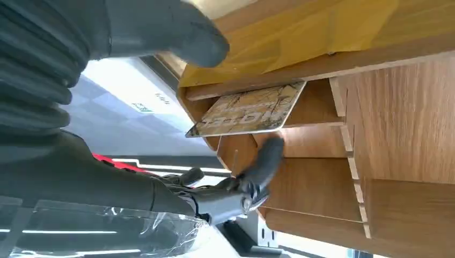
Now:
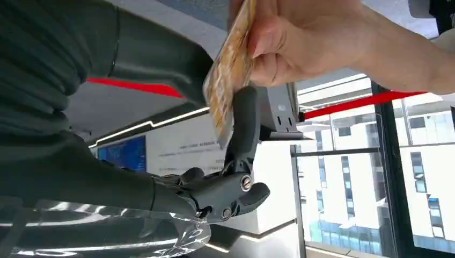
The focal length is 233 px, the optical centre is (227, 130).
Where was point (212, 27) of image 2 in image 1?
hidden
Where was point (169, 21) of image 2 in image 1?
hidden
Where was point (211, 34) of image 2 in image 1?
hidden
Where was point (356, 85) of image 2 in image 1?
hidden
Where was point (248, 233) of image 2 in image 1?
out of view
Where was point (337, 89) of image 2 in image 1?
hidden
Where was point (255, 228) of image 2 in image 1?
out of view
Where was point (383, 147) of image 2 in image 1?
out of view
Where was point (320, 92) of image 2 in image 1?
hidden
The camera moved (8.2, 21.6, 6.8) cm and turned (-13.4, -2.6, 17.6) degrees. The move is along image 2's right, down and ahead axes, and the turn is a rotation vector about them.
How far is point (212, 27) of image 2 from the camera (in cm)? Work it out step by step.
In image 1: hidden, so can't triangulate
Depth ~ 198.2 cm
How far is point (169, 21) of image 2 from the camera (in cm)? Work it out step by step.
In image 1: hidden, so can't triangulate
Depth ~ 183.2 cm
